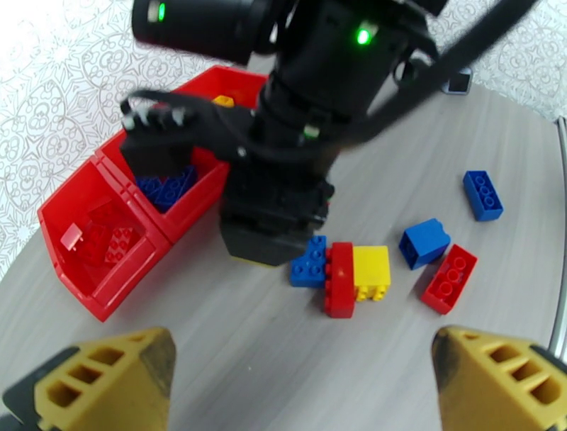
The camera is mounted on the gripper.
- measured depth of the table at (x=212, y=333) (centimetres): 25.3
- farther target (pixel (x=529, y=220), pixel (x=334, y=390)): pixel (x=529, y=220)
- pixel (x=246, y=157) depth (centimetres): 16.6
